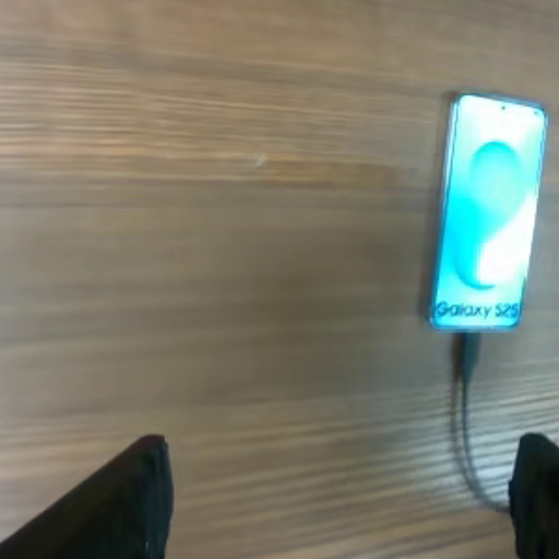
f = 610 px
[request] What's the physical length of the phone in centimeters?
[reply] Maybe 14.5 cm.
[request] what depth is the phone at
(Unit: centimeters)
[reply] 37.5 cm, roughly.
